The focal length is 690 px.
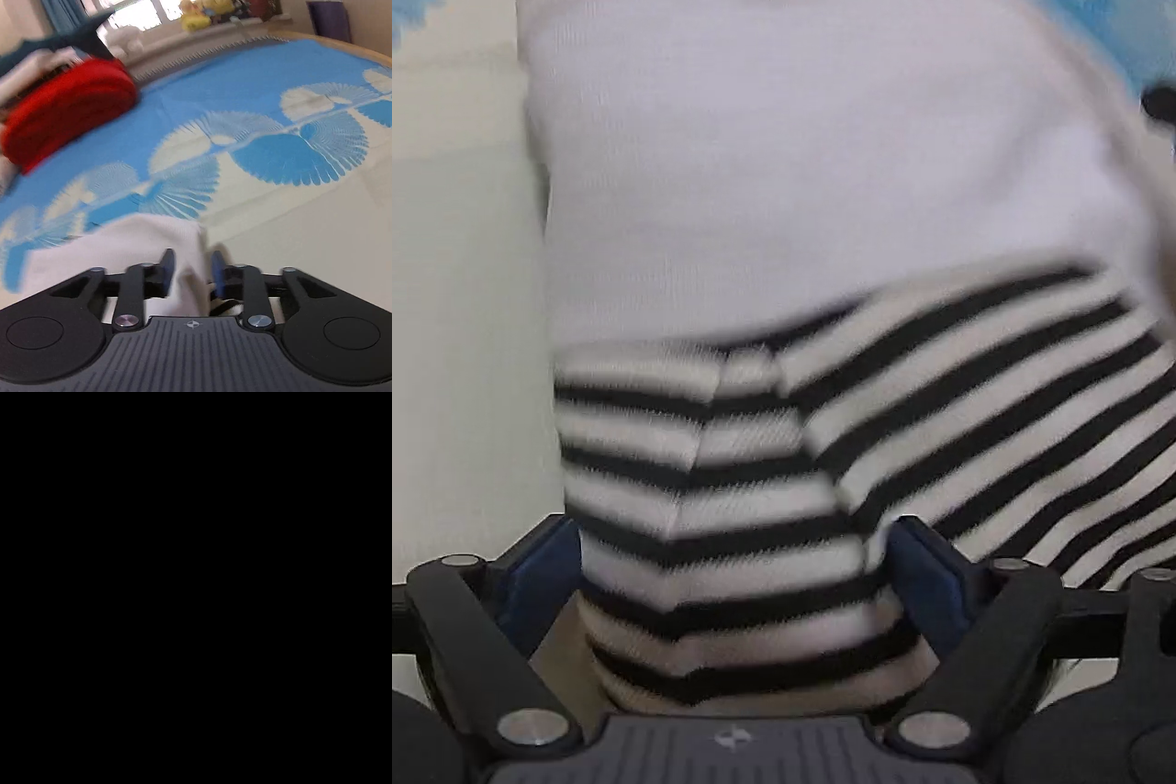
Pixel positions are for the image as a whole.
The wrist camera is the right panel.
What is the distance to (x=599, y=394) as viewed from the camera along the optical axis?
6.13 inches

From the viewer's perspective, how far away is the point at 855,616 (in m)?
0.141

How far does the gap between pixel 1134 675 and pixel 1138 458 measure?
0.129m

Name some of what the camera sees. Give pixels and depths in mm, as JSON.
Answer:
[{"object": "shirt", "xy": [806, 167], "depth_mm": 160}]

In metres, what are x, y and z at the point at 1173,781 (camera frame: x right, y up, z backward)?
(0.037, -0.037, -0.048)

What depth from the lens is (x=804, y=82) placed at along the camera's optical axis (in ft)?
0.545

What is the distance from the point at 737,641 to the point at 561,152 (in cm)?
12.5

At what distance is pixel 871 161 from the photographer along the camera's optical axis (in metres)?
0.167

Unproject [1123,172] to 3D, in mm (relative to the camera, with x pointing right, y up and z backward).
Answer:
(129, 80, -224)

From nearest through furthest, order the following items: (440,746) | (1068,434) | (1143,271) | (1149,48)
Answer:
1. (440,746)
2. (1068,434)
3. (1143,271)
4. (1149,48)

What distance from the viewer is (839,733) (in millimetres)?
61

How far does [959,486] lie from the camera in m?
0.155

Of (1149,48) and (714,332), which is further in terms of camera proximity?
(1149,48)

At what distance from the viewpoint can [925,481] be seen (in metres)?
0.153

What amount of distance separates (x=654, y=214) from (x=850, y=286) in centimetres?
4.9

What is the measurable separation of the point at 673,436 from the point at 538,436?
0.082 meters

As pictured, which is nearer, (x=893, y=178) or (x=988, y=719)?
(x=988, y=719)

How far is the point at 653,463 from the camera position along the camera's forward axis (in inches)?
5.83
